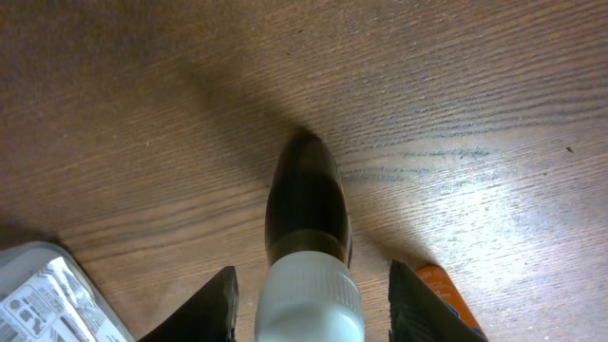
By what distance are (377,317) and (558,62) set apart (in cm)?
19.1

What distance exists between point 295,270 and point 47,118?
7.07 inches

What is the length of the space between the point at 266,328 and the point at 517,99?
173mm

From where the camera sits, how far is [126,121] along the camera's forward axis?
173 millimetres

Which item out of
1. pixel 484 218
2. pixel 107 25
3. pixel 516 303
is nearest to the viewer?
pixel 107 25

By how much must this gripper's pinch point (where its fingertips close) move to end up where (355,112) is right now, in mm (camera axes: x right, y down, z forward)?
(30, -66, 75)

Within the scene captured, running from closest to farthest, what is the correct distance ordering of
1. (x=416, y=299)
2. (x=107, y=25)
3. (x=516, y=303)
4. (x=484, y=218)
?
(x=416, y=299), (x=107, y=25), (x=484, y=218), (x=516, y=303)

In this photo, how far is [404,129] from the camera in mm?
173

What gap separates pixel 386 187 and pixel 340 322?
0.123 metres

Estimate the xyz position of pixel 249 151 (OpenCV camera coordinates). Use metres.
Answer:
(-0.030, -0.011, 0.179)

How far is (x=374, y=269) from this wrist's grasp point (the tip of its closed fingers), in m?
0.127

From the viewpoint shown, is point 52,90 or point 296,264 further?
point 52,90

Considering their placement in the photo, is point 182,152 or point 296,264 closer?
point 296,264

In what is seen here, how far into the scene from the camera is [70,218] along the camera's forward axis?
0.197 m

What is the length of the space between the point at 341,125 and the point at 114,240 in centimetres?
16.5

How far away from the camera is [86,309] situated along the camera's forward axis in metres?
0.198

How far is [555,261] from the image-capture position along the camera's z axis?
20.3 cm

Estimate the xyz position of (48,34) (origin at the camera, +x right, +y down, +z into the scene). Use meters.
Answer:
(-0.131, -0.070, 0.158)

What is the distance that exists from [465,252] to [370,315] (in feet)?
0.261

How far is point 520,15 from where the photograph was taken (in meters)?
0.151

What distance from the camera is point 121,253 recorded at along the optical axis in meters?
0.206

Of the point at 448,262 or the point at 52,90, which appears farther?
the point at 448,262

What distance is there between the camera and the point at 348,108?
16.9cm

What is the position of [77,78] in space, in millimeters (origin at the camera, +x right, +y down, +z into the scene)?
(-122, -50, 166)

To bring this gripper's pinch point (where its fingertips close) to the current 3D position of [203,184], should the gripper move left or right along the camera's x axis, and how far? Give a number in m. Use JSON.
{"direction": "left", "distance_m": 0.059}

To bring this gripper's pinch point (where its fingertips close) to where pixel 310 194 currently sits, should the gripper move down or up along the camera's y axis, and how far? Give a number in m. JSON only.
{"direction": "up", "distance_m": 0.026}

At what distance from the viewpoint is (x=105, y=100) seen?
170 mm
